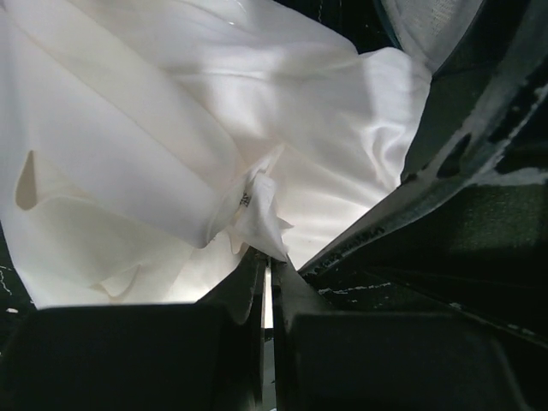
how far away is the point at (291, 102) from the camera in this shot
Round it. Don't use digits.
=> fourteen centimetres
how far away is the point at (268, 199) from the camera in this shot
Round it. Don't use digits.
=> thirteen centimetres
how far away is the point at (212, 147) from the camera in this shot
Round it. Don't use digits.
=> thirteen centimetres
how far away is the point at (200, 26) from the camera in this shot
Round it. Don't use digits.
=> twelve centimetres
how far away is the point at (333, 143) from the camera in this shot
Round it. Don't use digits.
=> fourteen centimetres
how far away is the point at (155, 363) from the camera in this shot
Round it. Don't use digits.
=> three centimetres
